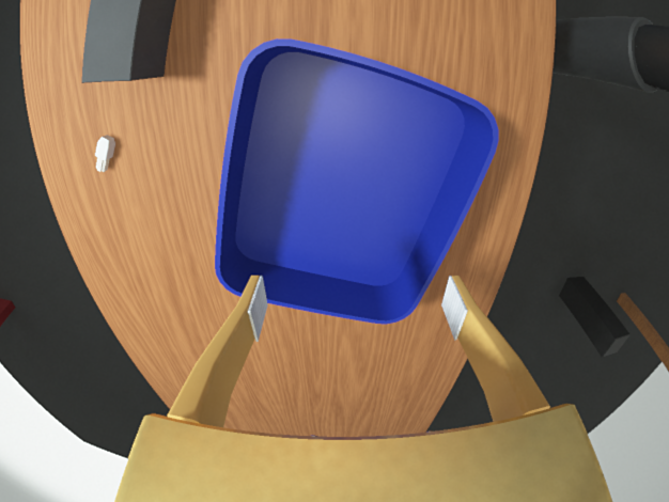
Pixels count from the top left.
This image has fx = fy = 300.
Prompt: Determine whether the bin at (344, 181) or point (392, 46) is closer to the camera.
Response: point (392, 46)

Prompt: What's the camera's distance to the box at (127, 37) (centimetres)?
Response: 13.7 centimetres

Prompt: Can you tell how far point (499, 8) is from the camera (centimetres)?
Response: 16.7 centimetres

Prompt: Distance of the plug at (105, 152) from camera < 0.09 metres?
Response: no

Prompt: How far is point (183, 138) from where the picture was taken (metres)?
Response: 0.231 metres

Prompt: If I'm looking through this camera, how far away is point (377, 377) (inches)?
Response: 16.8 inches

